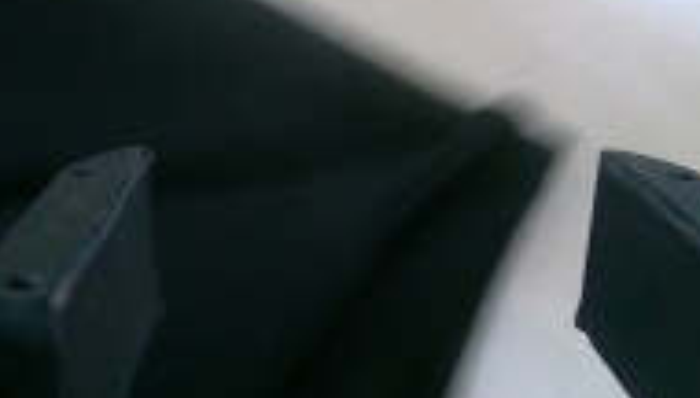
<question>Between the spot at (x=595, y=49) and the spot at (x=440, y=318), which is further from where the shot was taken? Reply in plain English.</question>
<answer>It's the spot at (x=595, y=49).</answer>
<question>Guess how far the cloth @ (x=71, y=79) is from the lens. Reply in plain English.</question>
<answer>200 millimeters.</answer>
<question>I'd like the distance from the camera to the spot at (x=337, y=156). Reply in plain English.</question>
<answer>Looks like 195 millimeters.</answer>
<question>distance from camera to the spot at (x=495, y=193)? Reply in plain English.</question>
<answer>Around 190 millimeters.</answer>
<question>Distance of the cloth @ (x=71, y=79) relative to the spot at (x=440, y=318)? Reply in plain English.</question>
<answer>Close to 109 millimeters.</answer>
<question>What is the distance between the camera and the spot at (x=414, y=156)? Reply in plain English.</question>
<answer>194 millimeters, roughly.</answer>
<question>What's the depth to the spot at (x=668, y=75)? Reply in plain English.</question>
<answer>203 millimeters or so.</answer>
